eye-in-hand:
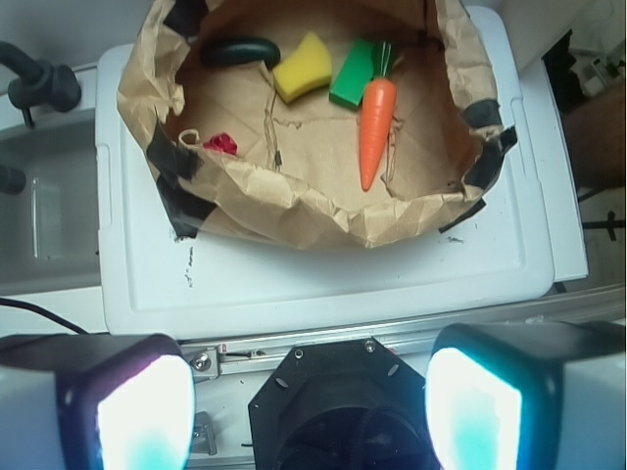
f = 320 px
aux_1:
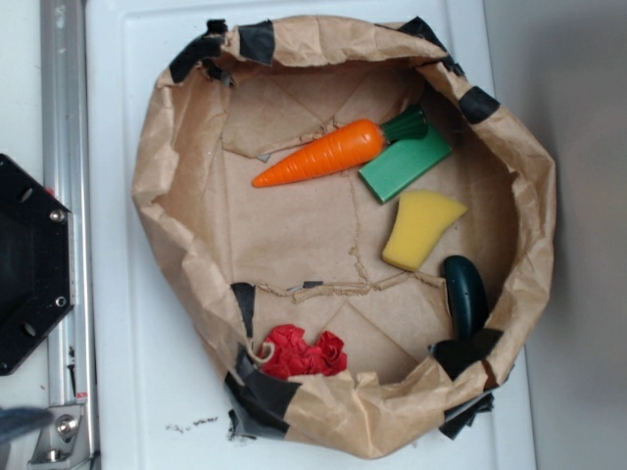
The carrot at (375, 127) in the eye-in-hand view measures 0.025 meters across.
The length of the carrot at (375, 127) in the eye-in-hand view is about 0.122 meters.
